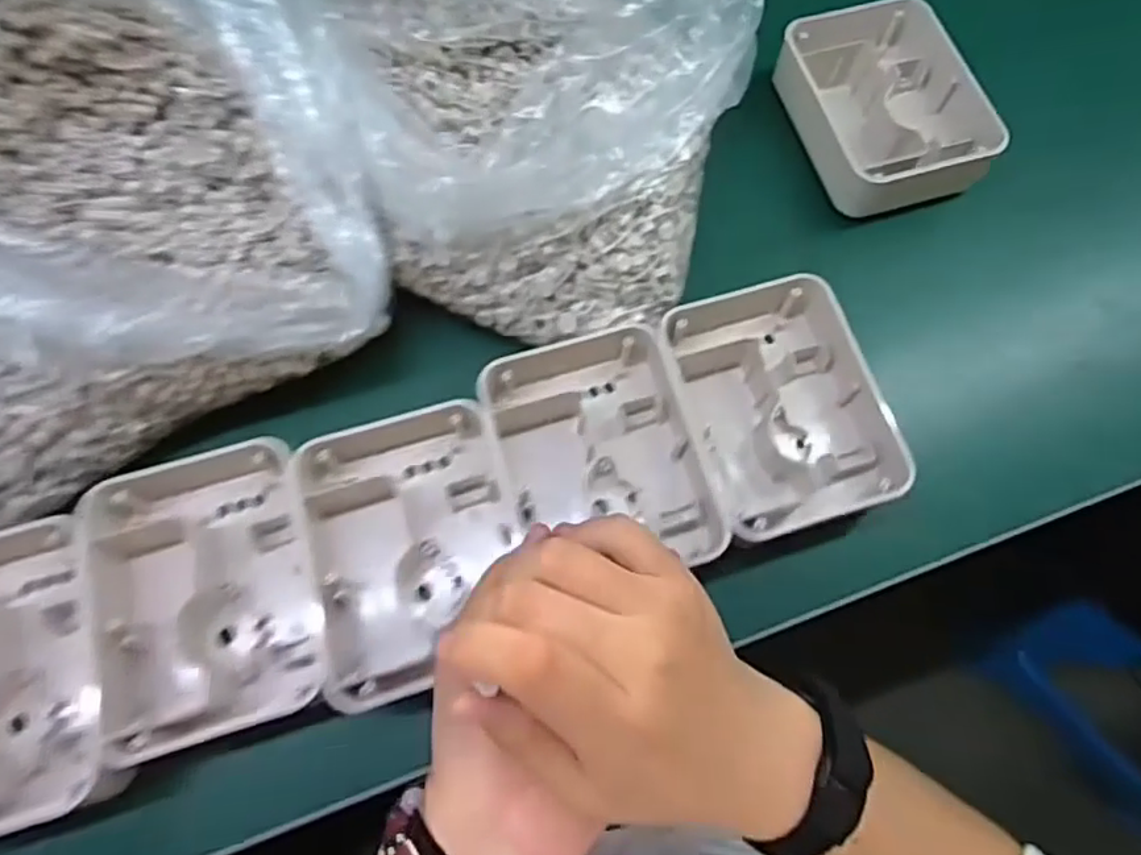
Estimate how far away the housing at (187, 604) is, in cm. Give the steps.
Edges: (172, 463), (228, 736)
True span ≈ 13.6 cm
Span in the image = sqrt((228 - 172)^2 + (736 - 463)^2) = 279 px
Focal length ≈ 750 px
Depth = focal length * true span / span in the image = 750 * 13.6 / 279 = 36.6 cm
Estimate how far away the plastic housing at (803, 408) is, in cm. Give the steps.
Edges: (744, 289), (829, 522)
True span ≈ 13.6 cm
Span in the image = sqrt((829 - 744)^2 + (522 - 289)^2) = 248 px
Depth = focal length * true span / span in the image = 750 * 13.6 / 248 = 41.1 cm
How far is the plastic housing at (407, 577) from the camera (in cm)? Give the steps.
Edges: (407, 413), (407, 697)
True span ≈ 14.1 cm
Span in the image = 697 - 413 = 284 px
Depth = focal length * true span / span in the image = 750 * 14.1 / 284 = 37.2 cm
